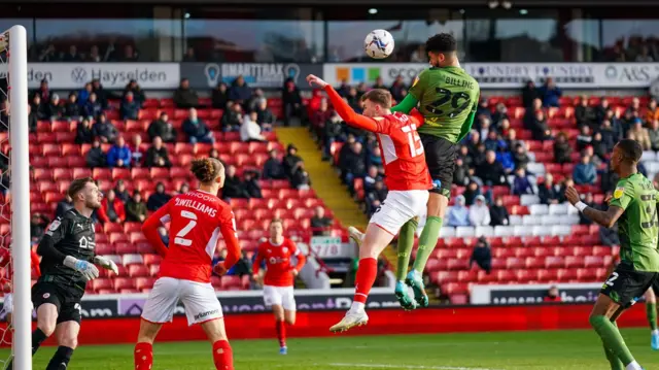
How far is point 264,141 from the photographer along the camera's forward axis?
1200 inches

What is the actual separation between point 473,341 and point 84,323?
7.14m

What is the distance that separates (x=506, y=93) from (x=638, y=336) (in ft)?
46.4

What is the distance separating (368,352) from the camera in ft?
62.0

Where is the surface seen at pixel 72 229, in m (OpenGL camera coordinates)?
(-2.59, -0.45, -12.30)

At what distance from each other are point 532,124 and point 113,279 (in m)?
12.7

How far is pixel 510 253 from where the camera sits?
91.9 feet

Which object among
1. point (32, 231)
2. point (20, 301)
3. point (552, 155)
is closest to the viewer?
point (20, 301)

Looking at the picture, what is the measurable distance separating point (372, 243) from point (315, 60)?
75.5 ft

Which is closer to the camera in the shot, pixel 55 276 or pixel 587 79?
pixel 55 276

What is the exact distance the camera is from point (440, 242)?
27781 mm

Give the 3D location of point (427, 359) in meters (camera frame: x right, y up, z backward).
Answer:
(1.40, -2.48, -17.39)

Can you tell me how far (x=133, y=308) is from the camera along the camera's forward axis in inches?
910

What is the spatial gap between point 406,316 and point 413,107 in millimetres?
13102

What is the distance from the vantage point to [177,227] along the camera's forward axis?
10.9m

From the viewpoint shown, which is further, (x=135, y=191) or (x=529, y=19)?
(x=529, y=19)

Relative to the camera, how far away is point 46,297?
1217cm

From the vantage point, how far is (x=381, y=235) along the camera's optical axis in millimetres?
11484

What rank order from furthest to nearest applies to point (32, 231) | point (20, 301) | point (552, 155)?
point (552, 155), point (32, 231), point (20, 301)

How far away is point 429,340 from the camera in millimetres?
22109

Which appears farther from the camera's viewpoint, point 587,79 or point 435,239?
point 587,79

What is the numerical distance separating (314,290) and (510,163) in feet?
27.1

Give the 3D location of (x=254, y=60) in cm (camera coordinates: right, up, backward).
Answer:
(-207, 346, -3388)
